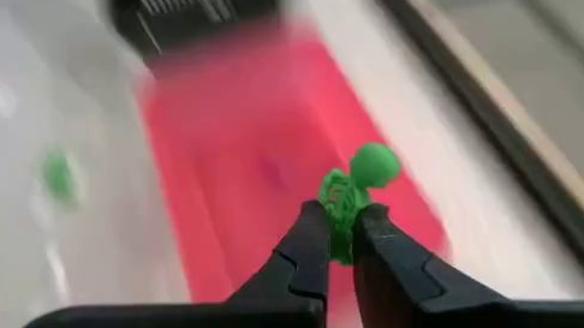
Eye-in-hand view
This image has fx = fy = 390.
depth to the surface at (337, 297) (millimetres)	244
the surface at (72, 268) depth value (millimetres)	271
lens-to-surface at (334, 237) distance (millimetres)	102
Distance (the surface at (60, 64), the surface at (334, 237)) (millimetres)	375
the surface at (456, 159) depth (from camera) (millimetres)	284
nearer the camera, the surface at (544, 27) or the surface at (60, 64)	surface at (60, 64)
